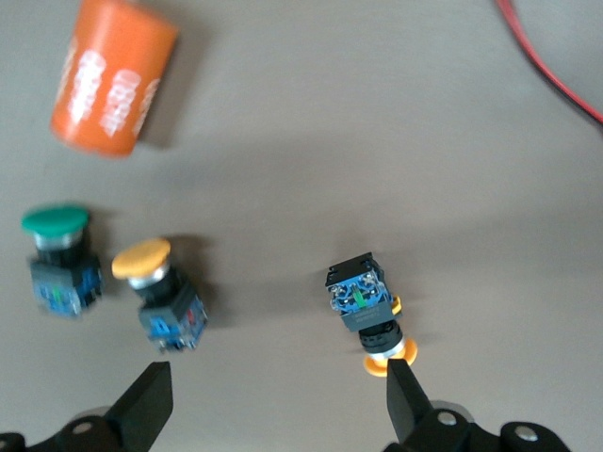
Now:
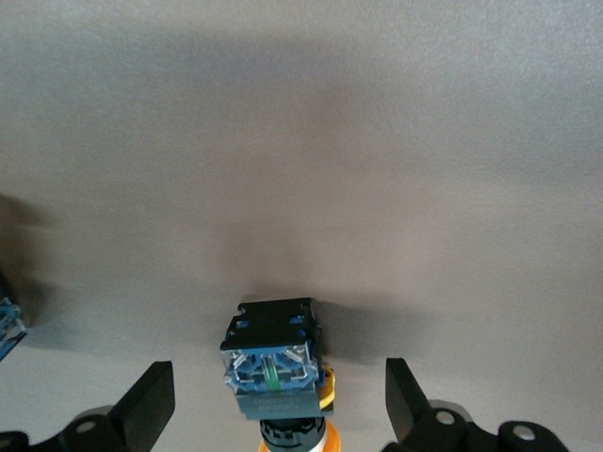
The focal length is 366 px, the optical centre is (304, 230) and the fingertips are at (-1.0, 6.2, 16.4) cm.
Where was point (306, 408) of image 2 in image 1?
[384, 314]
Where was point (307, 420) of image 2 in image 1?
[387, 324]
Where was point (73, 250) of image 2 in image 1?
[229, 257]
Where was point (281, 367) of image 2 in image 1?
[363, 289]
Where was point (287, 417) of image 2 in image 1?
[375, 324]
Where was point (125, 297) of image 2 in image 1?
[262, 281]
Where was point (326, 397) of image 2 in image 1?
[395, 307]
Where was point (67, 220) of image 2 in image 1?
[224, 240]
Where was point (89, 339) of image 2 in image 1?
[245, 316]
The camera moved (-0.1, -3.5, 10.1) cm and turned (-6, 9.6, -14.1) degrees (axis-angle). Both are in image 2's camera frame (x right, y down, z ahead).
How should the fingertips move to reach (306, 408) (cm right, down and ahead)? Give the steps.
In image 1: (384, 314)
Lens distortion: small
Without the rotation = (384, 314) rotated by (6, -9.6, 14.1) degrees = (304, 282)
Parallax in y = 282 - 408 = -126 px
Pixels from centre = 282 - 230 = 52 px
Depth = (focal length · move down - pixels from centre · move ahead) / parallax = (366 · (-3.5) - 52 · 10.1) / (-126) = (-1281 - 525.2) / (-126) = -1806.2 / (-126) = 14.3 cm
Right of the camera = (x - centre x) · depth / focal length = (306 - 304) · 14.3 / 366 = 0.1 cm
Down from the camera = (y - centre y) · depth / focal length = (408 - 230) · 14.3 / 366 = 7.0 cm
From the fingertips = (right, down, depth) - fingertips = (0.1, 7.0, 14.3) - (-1.0, 6.2, 16.4) = (1.1, 0.8, -2.1) cm
Between the fingers? yes
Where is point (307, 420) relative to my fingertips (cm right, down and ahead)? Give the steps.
In image 1: (387, 324)
Lens distortion: small
Without the rotation = (387, 324) rotated by (6, -9.6, 14.1) degrees = (304, 292)
Parallax in y = 292 - 420 = -128 px
Pixels from centre = 292 - 230 = 62 px
Depth = (focal length · move down - pixels from centre · move ahead) / parallax = (366 · (-3.5) - 62 · 10.1) / (-128) = (-1281 - 626.2) / (-128) = -1907.2 / (-128) = 14.9 cm
Right of the camera = (x - centre x) · depth / focal length = (307 - 304) · 14.9 / 366 = 0.1 cm
Down from the camera = (y - centre y) · depth / focal length = (420 - 230) · 14.9 / 366 = 7.7 cm
From the fingertips = (right, down, depth) - fingertips = (0.1, 7.7, 14.9) - (-1.0, 6.2, 16.4) = (1.1, 1.5, -1.5) cm
Between the fingers? maybe
